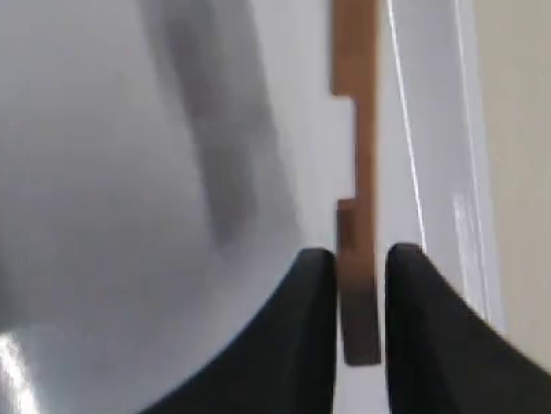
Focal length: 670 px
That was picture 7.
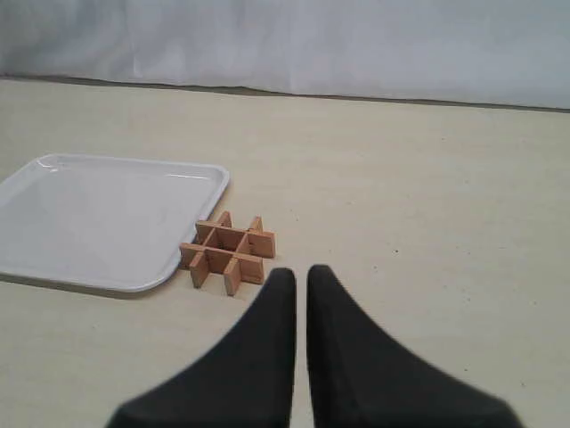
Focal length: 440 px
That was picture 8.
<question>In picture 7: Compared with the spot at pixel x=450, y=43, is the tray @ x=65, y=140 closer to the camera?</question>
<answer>yep</answer>
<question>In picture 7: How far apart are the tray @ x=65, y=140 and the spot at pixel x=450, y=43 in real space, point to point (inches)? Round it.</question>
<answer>4</answer>
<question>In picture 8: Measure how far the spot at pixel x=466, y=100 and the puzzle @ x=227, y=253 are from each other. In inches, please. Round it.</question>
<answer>16</answer>
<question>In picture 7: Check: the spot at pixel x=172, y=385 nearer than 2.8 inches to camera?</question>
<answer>nope</answer>
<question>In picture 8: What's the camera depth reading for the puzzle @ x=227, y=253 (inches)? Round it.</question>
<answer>14</answer>
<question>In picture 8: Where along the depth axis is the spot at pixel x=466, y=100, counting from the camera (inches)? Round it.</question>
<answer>24</answer>
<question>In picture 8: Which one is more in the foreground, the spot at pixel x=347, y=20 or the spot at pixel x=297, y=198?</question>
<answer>spot at pixel x=297, y=198</answer>
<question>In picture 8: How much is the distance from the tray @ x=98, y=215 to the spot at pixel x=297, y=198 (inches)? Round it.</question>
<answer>8</answer>
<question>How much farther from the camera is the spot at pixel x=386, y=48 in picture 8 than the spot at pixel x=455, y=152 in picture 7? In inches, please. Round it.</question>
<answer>16</answer>
